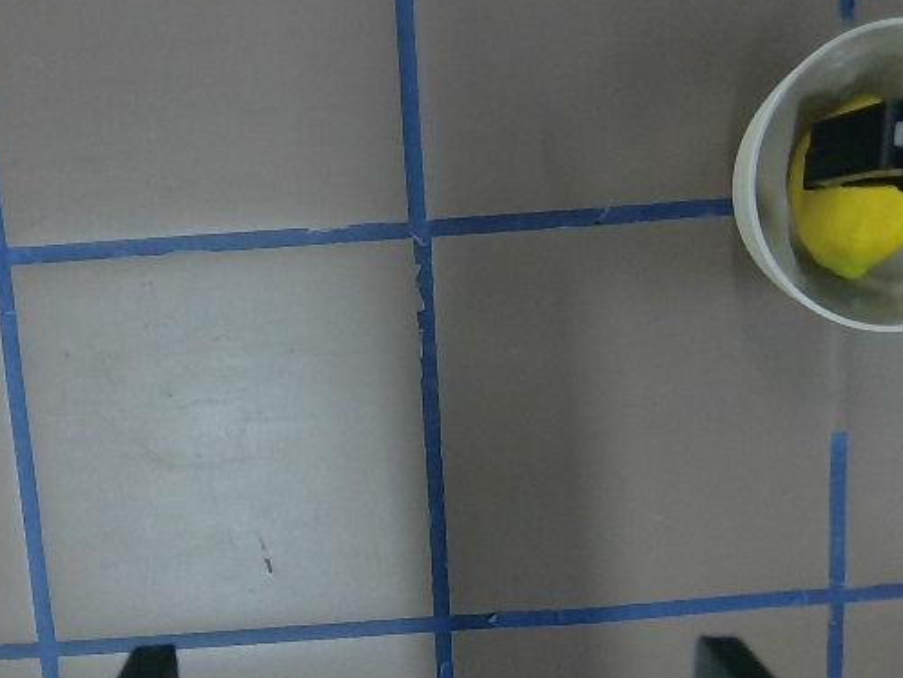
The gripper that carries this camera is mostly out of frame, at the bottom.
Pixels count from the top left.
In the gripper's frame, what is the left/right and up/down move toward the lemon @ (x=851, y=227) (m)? 0.230 metres right, 0.092 metres up.
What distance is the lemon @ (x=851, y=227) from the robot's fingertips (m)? Approximately 0.372 metres.
